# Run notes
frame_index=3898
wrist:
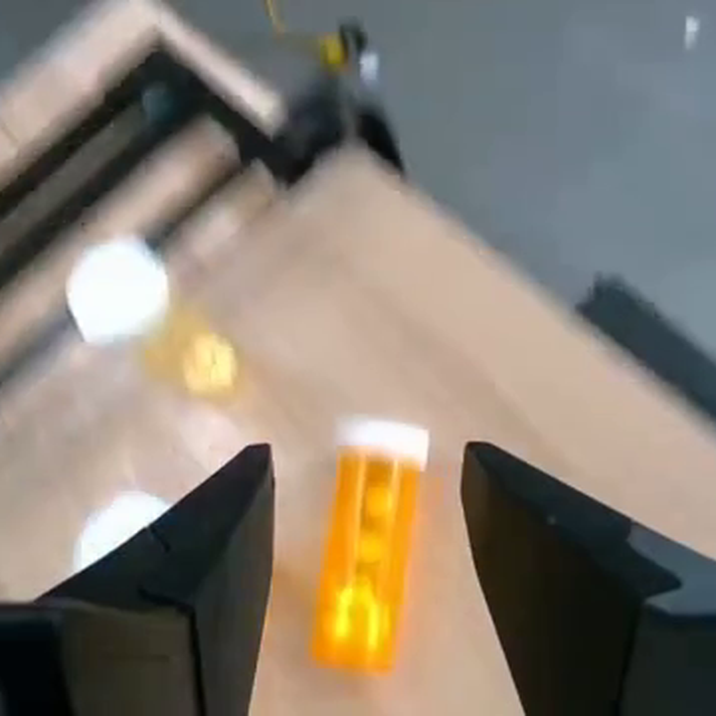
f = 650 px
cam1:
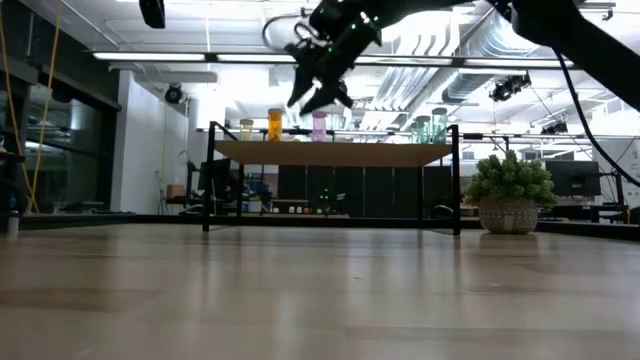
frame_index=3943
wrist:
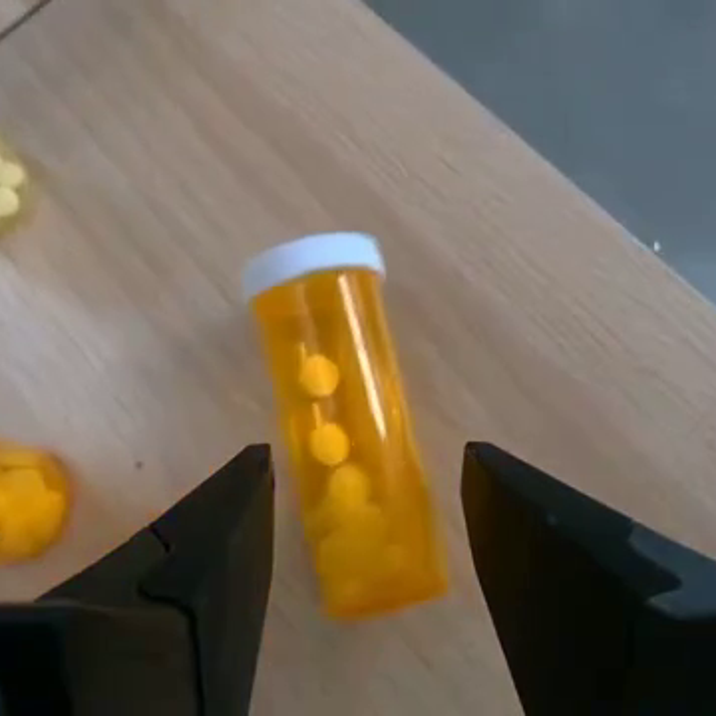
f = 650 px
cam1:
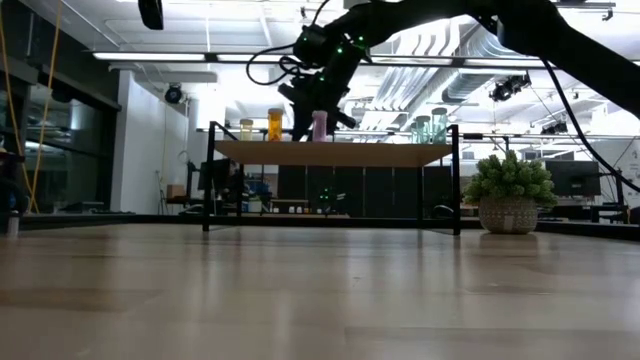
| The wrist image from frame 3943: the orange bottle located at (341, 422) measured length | 6.5 centimetres |
